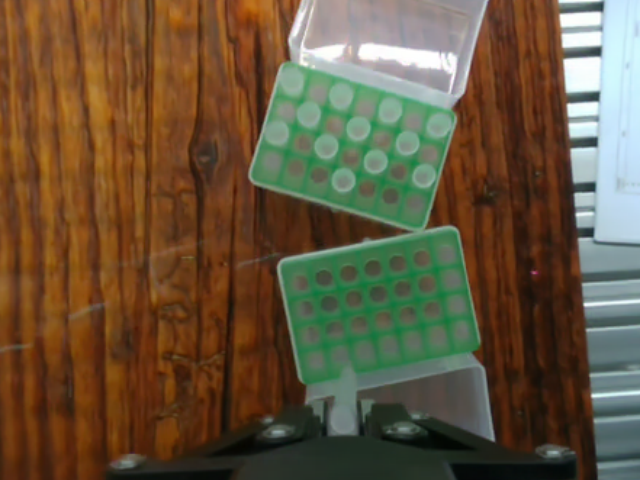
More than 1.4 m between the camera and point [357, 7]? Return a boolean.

false

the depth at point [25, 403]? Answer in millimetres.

Around 570 mm.

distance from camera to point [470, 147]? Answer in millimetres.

Roughly 571 mm from the viewpoint.

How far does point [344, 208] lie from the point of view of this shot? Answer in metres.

Point [344, 208] sits about 0.438 m away.

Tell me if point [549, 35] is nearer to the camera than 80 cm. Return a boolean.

true

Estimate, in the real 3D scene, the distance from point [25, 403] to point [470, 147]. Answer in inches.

Best guess: 17.3 in.

